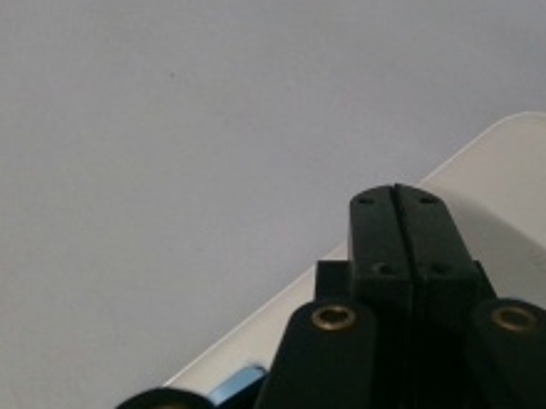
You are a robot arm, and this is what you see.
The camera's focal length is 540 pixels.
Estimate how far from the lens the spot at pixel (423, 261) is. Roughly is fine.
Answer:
8cm or so.
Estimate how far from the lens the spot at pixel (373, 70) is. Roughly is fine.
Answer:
17cm or so.
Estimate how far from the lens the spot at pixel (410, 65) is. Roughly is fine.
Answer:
16cm or so.
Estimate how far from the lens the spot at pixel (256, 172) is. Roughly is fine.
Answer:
17cm or so.
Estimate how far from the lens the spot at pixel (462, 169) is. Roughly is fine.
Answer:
11cm or so.
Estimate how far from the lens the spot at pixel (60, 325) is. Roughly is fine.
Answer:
18cm or so.
